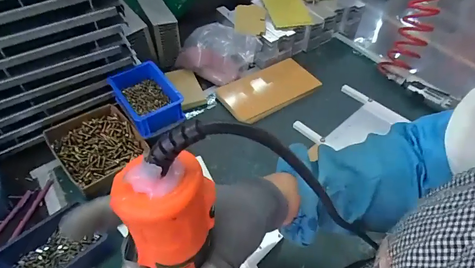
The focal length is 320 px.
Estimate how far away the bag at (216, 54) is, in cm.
76.3
